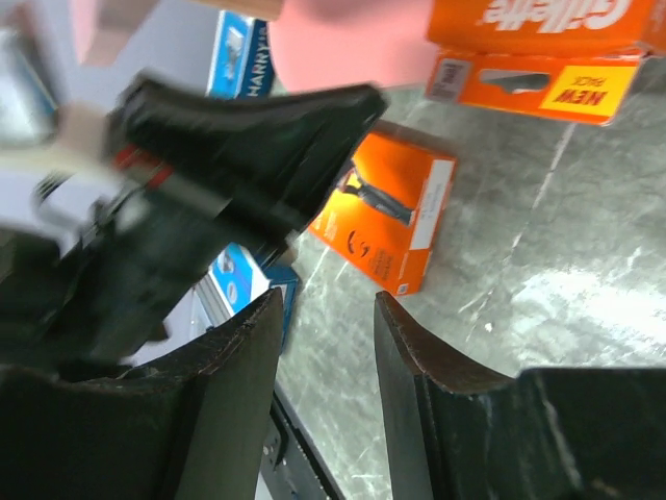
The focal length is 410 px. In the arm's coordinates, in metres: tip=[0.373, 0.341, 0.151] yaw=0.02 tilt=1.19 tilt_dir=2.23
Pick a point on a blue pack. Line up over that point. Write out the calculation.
Blue pack: pixel (241, 70)
Where the gripper would land: (534, 277)
Offset right in the image ≈ -0.314 m
Offset up in the image ≈ 0.204 m
Image right, in the arm's axes = (cos(yaw), sin(yaw)) = (cos(0.02), sin(0.02)) = (1.000, 0.020)
Image up, in the arm's axes = (-sin(yaw), cos(yaw)) = (-0.020, 1.000)
Move = offset right * image right + offset up * image up = -0.314 * (1.000, 0.020) + 0.204 * (-0.020, 1.000) = (-0.318, 0.198) m
Goal = tip + move = (0.373, 0.341) + (-0.318, 0.198) = (0.055, 0.539) m
Length of the move = sqrt((-0.318)^2 + 0.198^2) = 0.375 m
Lined up to begin with (within 0.02 m)? 0.375 >= 0.02, so no
